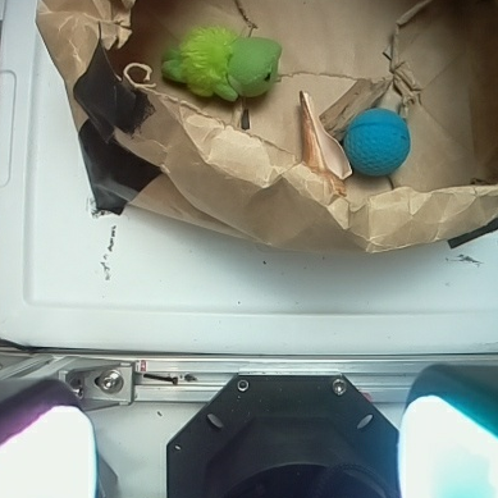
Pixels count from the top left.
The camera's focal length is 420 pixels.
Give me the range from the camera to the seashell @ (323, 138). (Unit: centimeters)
Approx. 27.0 centimeters
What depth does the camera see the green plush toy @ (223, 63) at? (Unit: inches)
Approx. 10.0 inches
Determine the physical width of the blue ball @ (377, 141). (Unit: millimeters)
Approx. 40 millimeters
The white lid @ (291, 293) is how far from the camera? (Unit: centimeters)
Approx. 28.1 centimeters
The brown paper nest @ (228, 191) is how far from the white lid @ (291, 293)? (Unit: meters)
Approx. 0.120 meters
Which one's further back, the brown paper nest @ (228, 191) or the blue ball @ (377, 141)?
The blue ball
